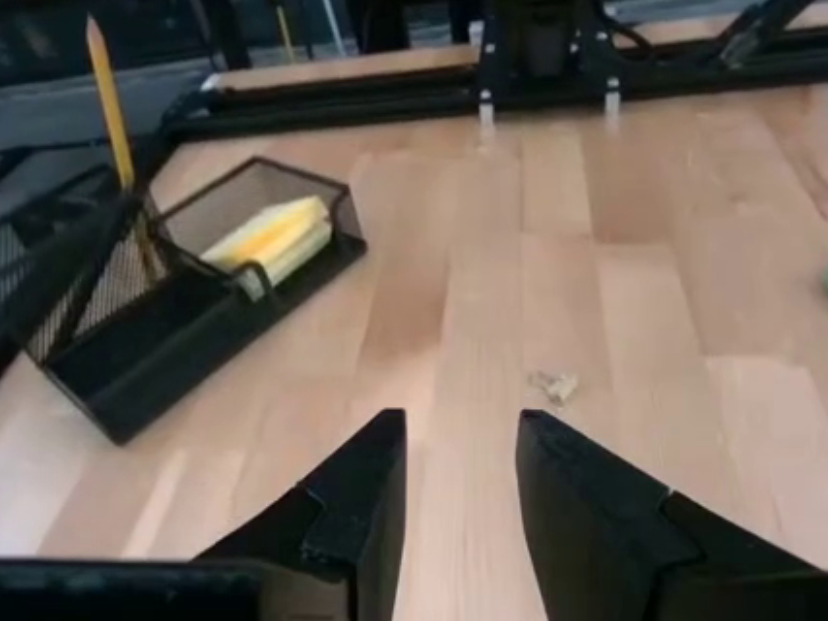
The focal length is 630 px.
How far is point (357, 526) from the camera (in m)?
0.064
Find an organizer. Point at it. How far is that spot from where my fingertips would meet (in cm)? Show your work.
Where the fingertips would meet: at (465, 438), depth ≈ 11.0 cm
Organizer: at (127, 315), depth ≈ 38.8 cm
Forward = object depth - fingertip depth = 38.8 - 11.0 = 27.8 cm
Right of the fingertips ≈ -18.4 cm
Down from the fingertips ≈ -2.7 cm
Total distance = √(forward² + right² + down²) = √(27.8² + (-18.4)² + (-2.7)²) = 33.4 cm
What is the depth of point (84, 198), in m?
0.369
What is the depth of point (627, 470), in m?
0.080
